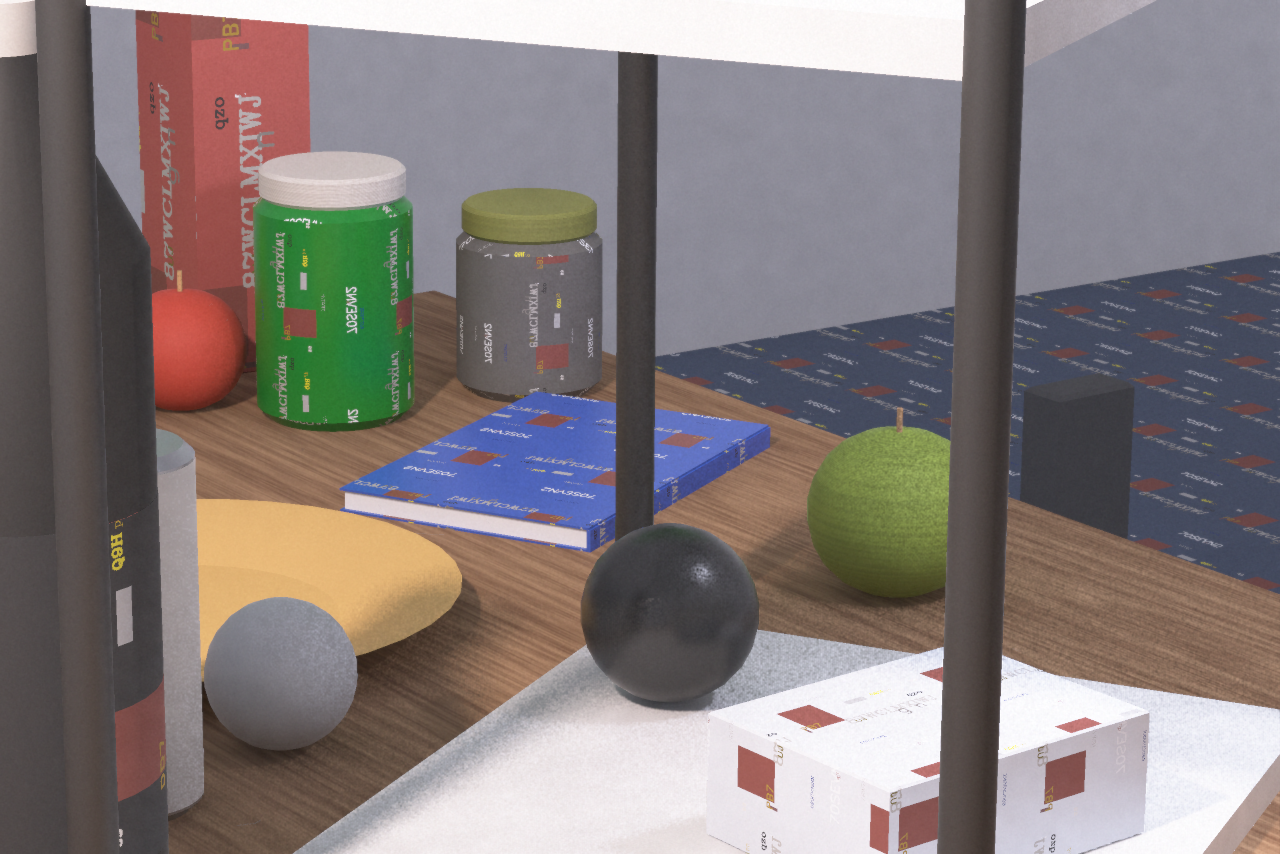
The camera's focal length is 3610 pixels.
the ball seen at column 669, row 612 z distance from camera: 4.3 feet.
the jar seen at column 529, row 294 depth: 5.8 feet.
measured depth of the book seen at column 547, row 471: 5.4 feet.
